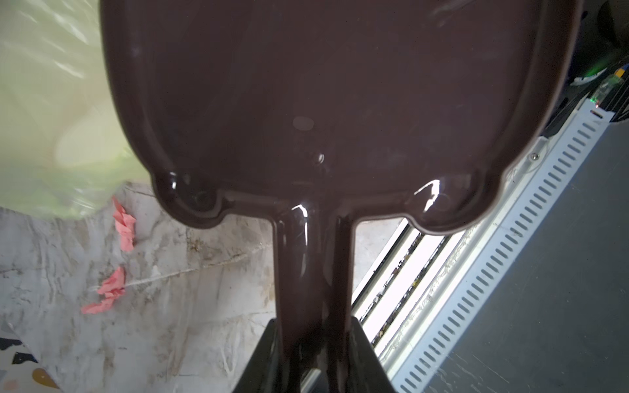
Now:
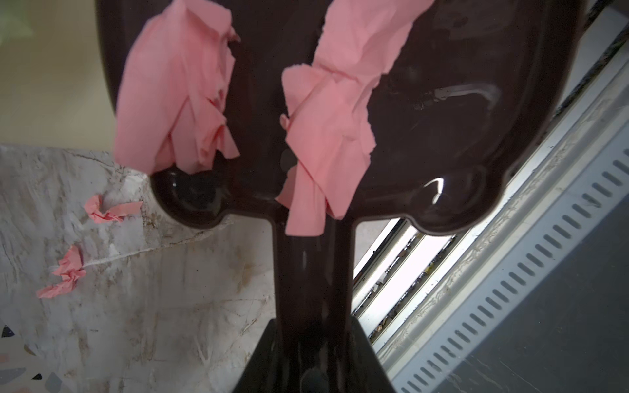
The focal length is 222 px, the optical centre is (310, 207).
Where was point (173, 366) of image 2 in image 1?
[198, 380]
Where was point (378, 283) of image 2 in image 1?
[378, 295]
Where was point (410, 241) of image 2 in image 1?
[400, 261]
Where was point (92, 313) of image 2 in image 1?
[124, 331]
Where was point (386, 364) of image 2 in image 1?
[387, 364]
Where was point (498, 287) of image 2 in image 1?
[465, 295]
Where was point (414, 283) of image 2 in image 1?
[405, 295]
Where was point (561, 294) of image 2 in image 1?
[508, 299]
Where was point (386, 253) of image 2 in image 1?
[383, 271]
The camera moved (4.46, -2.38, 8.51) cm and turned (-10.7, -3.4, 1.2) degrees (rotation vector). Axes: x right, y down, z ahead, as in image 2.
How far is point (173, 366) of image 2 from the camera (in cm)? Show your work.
Same point in image 1: (198, 380)
Lens distortion: small, but non-square pixels can throw off triangulation
Estimated depth ≈ 31.7 cm
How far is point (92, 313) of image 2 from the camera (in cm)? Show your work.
Same point in image 1: (124, 331)
Lens distortion: small, but non-square pixels can throw off triangulation
Estimated depth ≈ 33.8 cm
